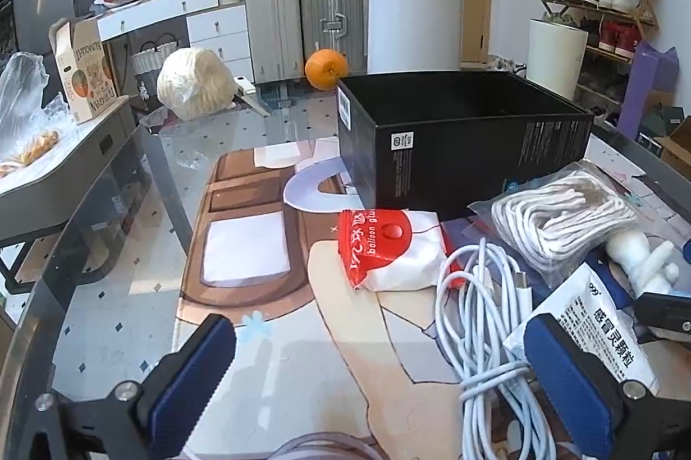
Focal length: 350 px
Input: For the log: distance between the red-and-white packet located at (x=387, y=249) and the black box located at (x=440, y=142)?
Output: 6.9 cm
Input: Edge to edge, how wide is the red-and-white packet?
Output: 5.7 cm
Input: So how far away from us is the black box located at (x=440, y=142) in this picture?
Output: 19.6 cm
